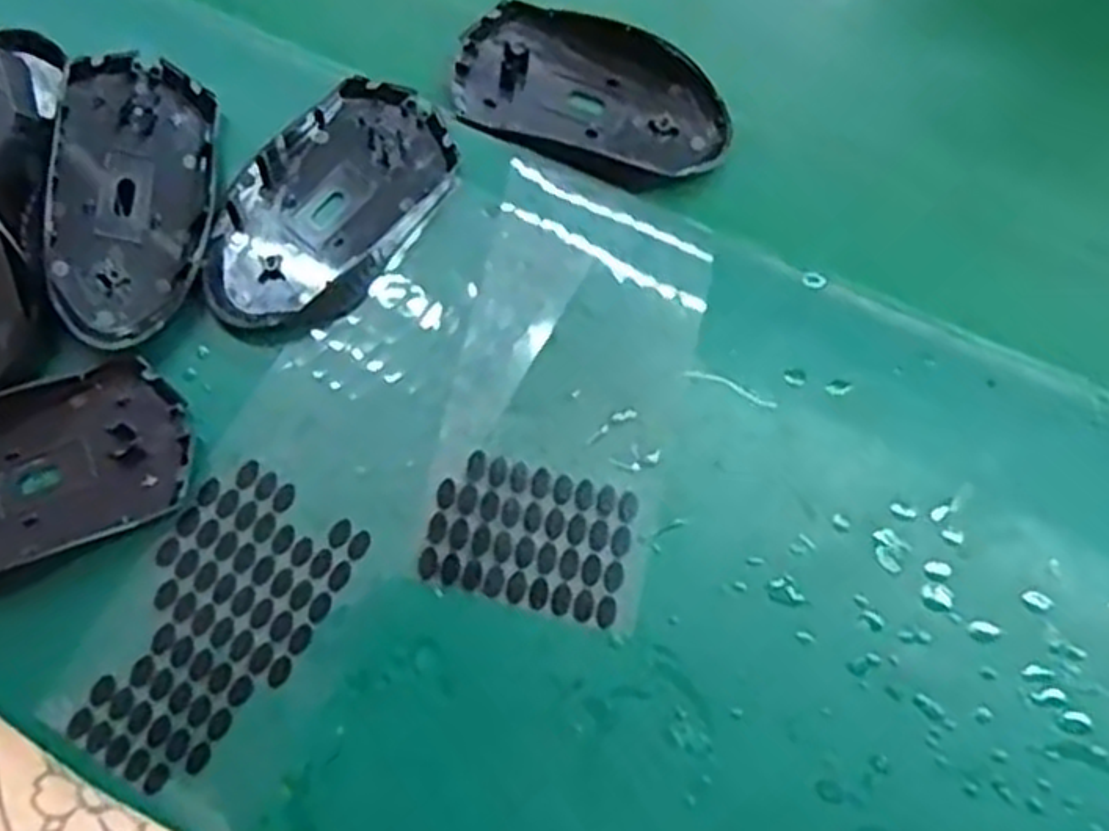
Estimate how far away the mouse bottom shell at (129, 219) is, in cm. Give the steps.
Endpoints: (159, 58), (112, 352)
True span: about 11.3 cm
Span in pixels = sqrt((159 - 112)^2 + (352 - 58)^2) = 298 px
Focal length: about 1030 px
Depth = focal length * true span / span in pixels = 1030 * 11.3 / 298 = 39.1 cm
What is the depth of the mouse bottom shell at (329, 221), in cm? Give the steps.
Endpoints: (421, 98), (221, 324)
True span: about 11.8 cm
Span in pixels = sqrt((421 - 221)^2 + (324 - 98)^2) = 302 px
Depth = focal length * true span / span in pixels = 1030 * 11.8 / 302 = 40.2 cm
